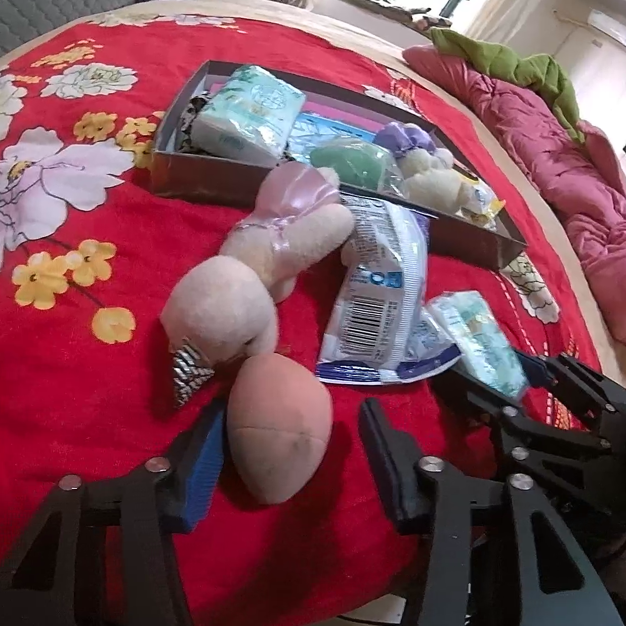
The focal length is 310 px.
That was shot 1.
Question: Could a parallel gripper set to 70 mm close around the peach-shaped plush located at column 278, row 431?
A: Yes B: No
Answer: A

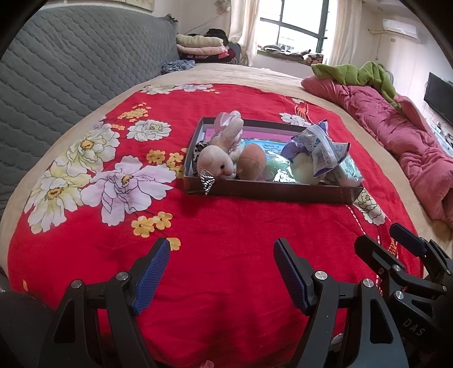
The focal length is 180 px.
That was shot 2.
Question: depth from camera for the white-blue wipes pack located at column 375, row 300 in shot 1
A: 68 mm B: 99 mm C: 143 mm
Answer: C

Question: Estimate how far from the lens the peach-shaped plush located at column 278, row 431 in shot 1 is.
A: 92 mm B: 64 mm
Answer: A

